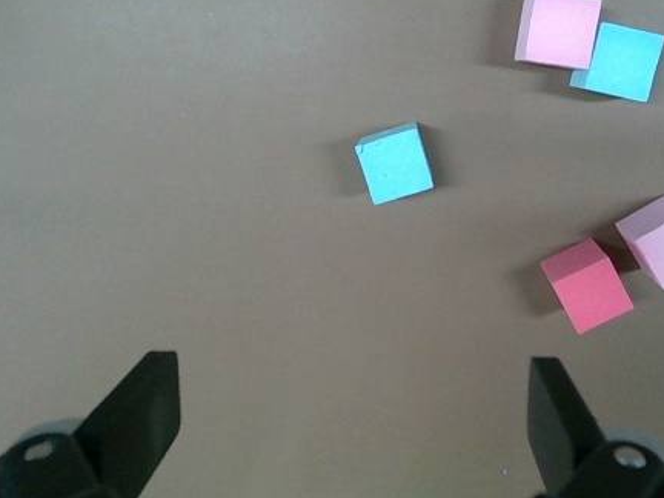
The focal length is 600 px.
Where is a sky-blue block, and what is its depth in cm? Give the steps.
Pixel: (392, 156)
Endpoints: (384, 130), (404, 195)
Size in the image = √((404 - 384)² + (195 - 130)²) = 68 px
Real size ≈ 6.3 cm
Depth = focal length · real size / size in the image = 600 · 6.3 / 68 = 55.6 cm
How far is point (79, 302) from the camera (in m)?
0.658
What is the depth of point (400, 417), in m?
0.666
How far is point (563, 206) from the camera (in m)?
0.619
